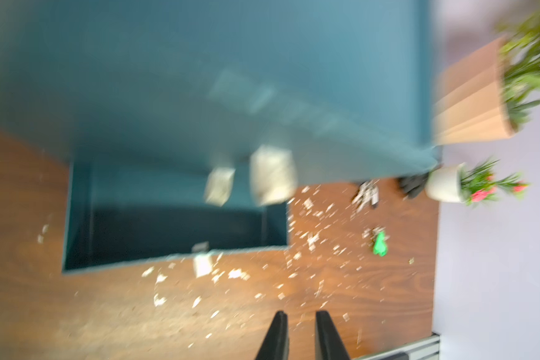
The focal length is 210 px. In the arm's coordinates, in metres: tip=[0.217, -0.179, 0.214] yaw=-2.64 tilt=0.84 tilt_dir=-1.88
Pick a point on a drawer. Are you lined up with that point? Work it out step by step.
Drawer: pixel (174, 232)
Where the gripper would land if lowered vertically: (193, 250)
Error right in the image ≈ -0.020 m
Error up in the image ≈ 0.021 m
Image right, in the arm's axes = (cos(yaw), sin(yaw)) = (cos(-2.64), sin(-2.64)) = (-0.877, -0.481)
Image up, in the arm's axes = (-sin(yaw), cos(yaw)) = (0.481, -0.877)
Move = error right × image right + error up × image up = -0.020 × (-0.877, -0.481) + 0.021 × (0.481, -0.877) = (0.028, -0.009) m
New position = tip + move = (0.217, -0.179) + (0.028, -0.009) = (0.245, -0.188) m
Length of the move = √(0.028² + (-0.009)²) = 0.029 m
Lined up (within 0.02 m)? 0.029 ≥ 0.02, so no
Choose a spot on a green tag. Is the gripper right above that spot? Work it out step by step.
Green tag: pixel (379, 243)
Where the gripper would land if lowered vertically: (193, 250)
Error right in the image ≈ 0.383 m
Error up in the image ≈ -0.028 m, after correcting for the viewing angle (in raw pixels, the point is above the landing spot)
Image right, in the arm's axes = (cos(yaw), sin(yaw)) = (cos(-2.64), sin(-2.64)) = (-0.877, -0.481)
Image up, in the arm's axes = (-sin(yaw), cos(yaw)) = (0.481, -0.877)
Move = error right × image right + error up × image up = 0.383 × (-0.877, -0.481) + (-0.028) × (0.481, -0.877) = (-0.349, -0.160) m
New position = tip + move = (0.217, -0.179) + (-0.349, -0.160) = (-0.132, -0.339) m
Length of the move = √((-0.349)² + (-0.160)²) = 0.384 m
Lined up (within 0.02 m)? 0.384 ≥ 0.02, so no
